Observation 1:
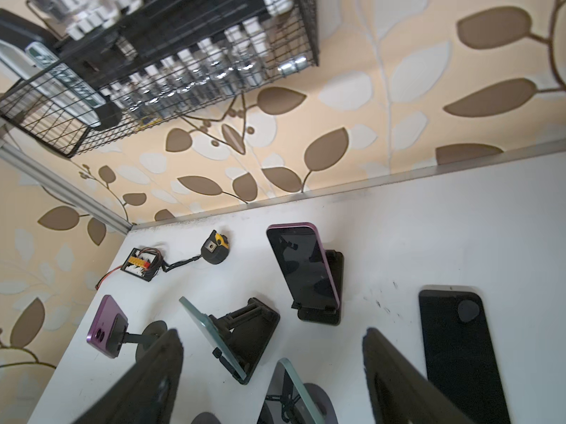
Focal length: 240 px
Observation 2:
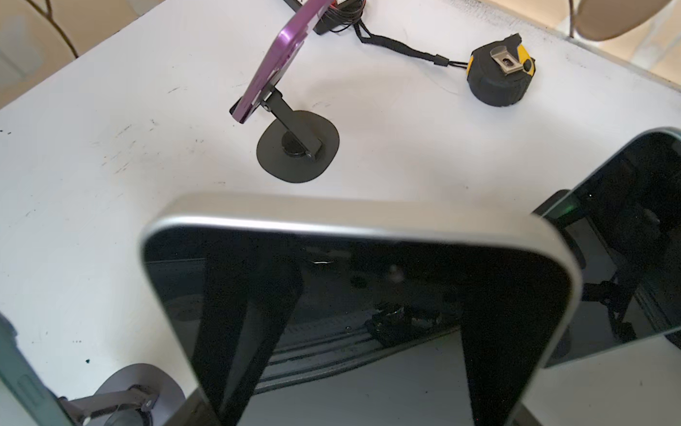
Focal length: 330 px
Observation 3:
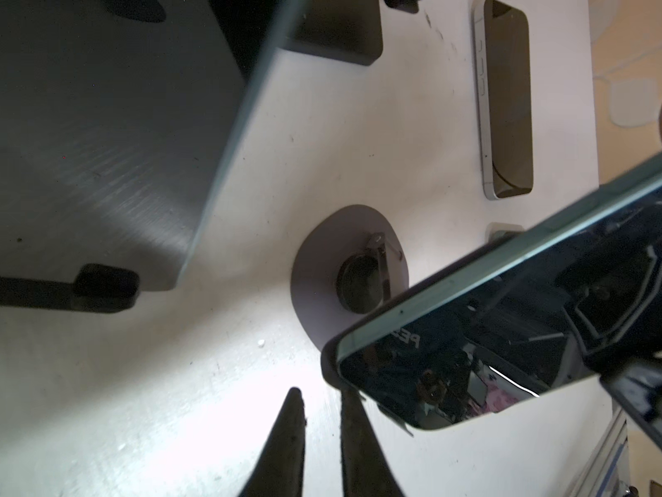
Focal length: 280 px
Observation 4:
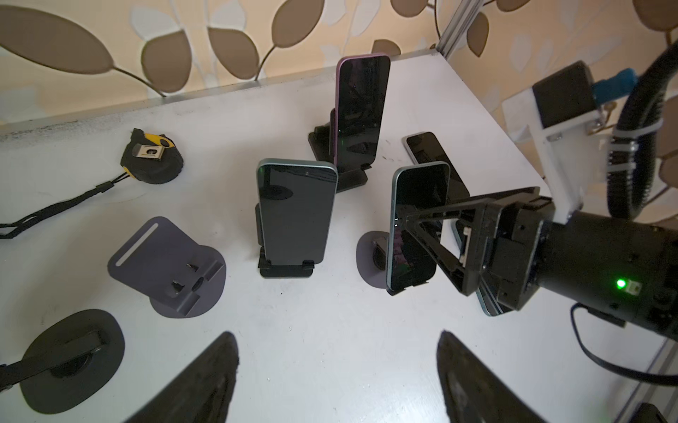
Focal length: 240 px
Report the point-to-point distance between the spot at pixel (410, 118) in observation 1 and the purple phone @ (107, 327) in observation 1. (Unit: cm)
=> Taking depth into account, the spot at pixel (410, 118) in observation 1 and the purple phone @ (107, 327) in observation 1 are 62.1 cm apart.
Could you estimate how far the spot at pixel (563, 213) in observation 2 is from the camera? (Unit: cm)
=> From the lens, the spot at pixel (563, 213) in observation 2 is about 17.4 cm away.
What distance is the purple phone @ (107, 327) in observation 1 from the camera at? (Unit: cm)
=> The distance from the camera to the purple phone @ (107, 327) in observation 1 is 41.1 cm.
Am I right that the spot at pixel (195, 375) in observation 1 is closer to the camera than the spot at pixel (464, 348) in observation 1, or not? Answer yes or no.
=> no
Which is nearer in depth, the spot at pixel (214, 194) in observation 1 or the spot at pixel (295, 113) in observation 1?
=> The spot at pixel (214, 194) in observation 1 and the spot at pixel (295, 113) in observation 1 differ in depth, and the closer of them is the spot at pixel (295, 113) in observation 1.
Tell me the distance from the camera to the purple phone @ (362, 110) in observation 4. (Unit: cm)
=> The image puts the purple phone @ (362, 110) in observation 4 at a depth of 30.8 cm.
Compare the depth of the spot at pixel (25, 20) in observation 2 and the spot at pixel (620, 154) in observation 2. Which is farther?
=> Comparing the spot at pixel (620, 154) in observation 2 and the spot at pixel (25, 20) in observation 2, the more distant object is the spot at pixel (25, 20) in observation 2.
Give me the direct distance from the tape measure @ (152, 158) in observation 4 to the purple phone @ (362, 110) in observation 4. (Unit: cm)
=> In the real scene, the tape measure @ (152, 158) in observation 4 and the purple phone @ (362, 110) in observation 4 are separated by 28.2 cm, point to point.
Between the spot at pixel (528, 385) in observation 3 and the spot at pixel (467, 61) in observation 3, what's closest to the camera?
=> Of the two, the spot at pixel (528, 385) in observation 3 and the spot at pixel (467, 61) in observation 3, the one nearest the camera is the spot at pixel (528, 385) in observation 3.
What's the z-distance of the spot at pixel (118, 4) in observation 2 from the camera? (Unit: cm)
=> The image puts the spot at pixel (118, 4) in observation 2 at a depth of 48.9 cm.
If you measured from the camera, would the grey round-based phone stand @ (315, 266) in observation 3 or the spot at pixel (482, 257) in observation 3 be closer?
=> Of the grey round-based phone stand @ (315, 266) in observation 3 and the spot at pixel (482, 257) in observation 3, the camera is closer to the spot at pixel (482, 257) in observation 3.
